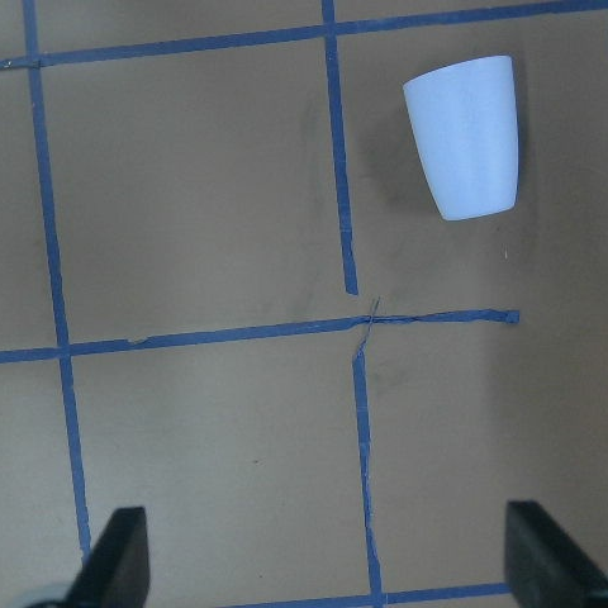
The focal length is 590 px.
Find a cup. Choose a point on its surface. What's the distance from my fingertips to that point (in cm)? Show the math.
Where the fingertips would meet: pixel (322, 517), depth ~ 16.0 cm
Cup: pixel (460, 104), depth ~ 41.0 cm
Ahead = object depth - fingertip depth = 41.0 - 16.0 = 25.0 cm
Right of the fingertips ~ 11.5 cm
Down from the fingertips ~ -19.8 cm
Total distance = sqrt(ahead**2 + right**2 + down**2) = sqrt(25.0**2 + 11.5**2 + (-19.8)**2) = 33.9 cm
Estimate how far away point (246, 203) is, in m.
0.482
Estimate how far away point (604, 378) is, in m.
0.488
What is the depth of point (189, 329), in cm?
48.9
